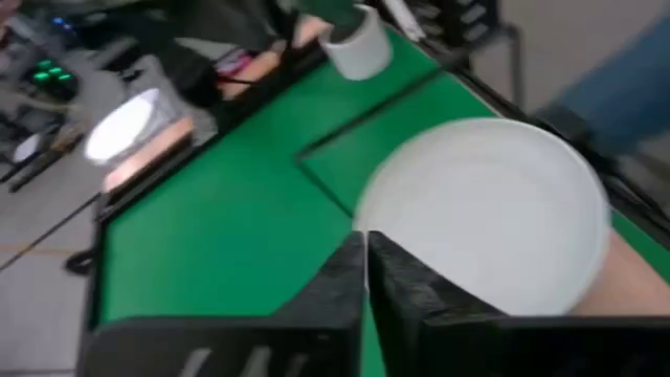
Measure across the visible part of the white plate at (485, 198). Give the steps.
Actual size ~ 19.0 cm
Edge pixels: (397, 149), (601, 264)
Size in the image = sqrt((601 - 397)**2 + (264 - 149)**2) = 234 px
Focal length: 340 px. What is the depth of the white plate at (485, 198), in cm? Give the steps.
Distance from the camera = focal length * actual size / size in the image = 340 * 19.0 / 234 = 27.6 cm
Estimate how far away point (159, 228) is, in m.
0.64
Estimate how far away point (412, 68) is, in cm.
53.1
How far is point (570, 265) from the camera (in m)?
0.24
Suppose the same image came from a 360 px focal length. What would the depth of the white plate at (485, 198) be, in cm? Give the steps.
Distance from the camera = focal length * actual size / size in the image = 360 * 19.0 / 234 = 29.2 cm
